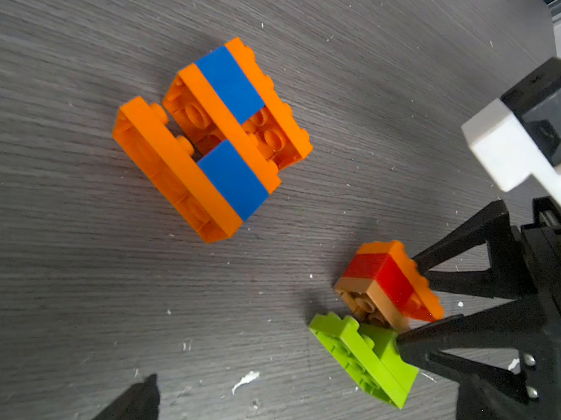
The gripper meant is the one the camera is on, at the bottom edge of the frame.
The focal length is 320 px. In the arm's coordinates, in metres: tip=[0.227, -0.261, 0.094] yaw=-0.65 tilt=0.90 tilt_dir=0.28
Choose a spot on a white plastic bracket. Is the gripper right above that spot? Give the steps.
White plastic bracket: pixel (532, 165)
Where the gripper would land: (201, 360)
Gap right in the picture ≈ 0.089 m
Gap up in the picture ≈ 0.076 m
Picture right, in the arm's axes = (cos(yaw), sin(yaw)) = (cos(-0.65), sin(-0.65)) = (0.796, -0.605)
Picture up, in the arm's axes = (-sin(yaw), cos(yaw)) = (0.605, 0.796)
Move = gap right · picture right + gap up · picture up = 0.089 · (0.796, -0.605) + 0.076 · (0.605, 0.796) = (0.117, 0.007) m
Goal = tip + move = (0.227, -0.261) + (0.117, 0.007) = (0.344, -0.254) m
Length of the move = √(0.117² + 0.007²) = 0.117 m
Lined up (within 0.02 m)? 0.117 ≥ 0.02, so no
